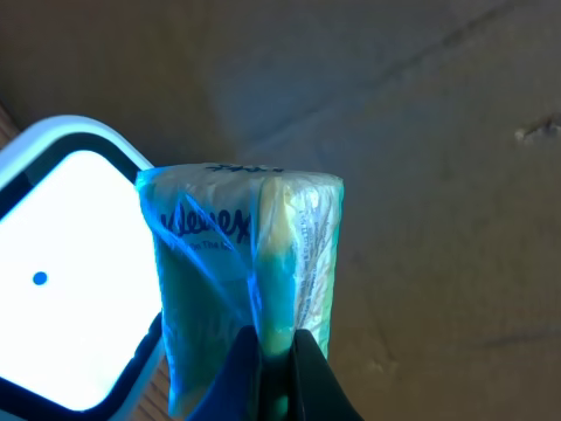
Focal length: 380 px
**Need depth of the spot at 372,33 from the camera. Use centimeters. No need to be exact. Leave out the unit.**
15

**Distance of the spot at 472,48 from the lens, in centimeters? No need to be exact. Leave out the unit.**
14

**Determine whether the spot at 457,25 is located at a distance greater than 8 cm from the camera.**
yes

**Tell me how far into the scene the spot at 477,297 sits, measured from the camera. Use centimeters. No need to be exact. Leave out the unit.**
18

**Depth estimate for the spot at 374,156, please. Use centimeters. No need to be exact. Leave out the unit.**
17

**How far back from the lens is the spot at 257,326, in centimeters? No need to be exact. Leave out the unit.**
8

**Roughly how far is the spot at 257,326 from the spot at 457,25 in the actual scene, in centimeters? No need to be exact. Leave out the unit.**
13

